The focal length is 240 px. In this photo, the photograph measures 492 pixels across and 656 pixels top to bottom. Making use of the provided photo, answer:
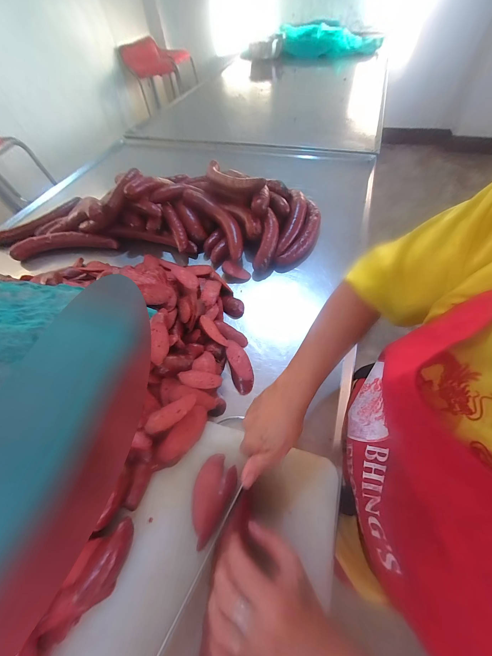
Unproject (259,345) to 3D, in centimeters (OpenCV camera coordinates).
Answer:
(2.7, 3.2, 47.8)

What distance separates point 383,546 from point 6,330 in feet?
1.556

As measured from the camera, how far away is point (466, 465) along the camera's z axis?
155 mm

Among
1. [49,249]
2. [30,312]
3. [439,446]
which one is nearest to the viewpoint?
[439,446]

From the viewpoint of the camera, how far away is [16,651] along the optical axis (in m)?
0.257

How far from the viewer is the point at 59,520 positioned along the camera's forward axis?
0.294 metres

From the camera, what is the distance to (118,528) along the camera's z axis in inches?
12.23

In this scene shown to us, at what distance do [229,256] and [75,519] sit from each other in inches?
21.10

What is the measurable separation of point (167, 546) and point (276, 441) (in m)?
0.190

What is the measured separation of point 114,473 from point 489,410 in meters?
0.393

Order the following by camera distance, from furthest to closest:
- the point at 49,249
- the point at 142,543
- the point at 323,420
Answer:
the point at 49,249 → the point at 323,420 → the point at 142,543

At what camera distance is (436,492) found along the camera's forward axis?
164 millimetres

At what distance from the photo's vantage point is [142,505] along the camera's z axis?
341 mm

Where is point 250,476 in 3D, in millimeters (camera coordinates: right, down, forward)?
(6, 176, 296)

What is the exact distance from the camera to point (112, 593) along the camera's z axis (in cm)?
29.3

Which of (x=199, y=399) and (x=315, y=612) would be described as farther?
(x=199, y=399)

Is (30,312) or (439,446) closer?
(439,446)

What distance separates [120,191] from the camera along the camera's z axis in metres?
0.617

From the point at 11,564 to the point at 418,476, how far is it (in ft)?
1.348

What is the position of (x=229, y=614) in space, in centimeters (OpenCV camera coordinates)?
(-1.4, 24.9, 21.9)

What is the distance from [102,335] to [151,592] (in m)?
0.317

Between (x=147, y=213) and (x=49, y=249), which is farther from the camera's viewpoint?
(x=49, y=249)

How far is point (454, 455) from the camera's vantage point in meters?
0.162
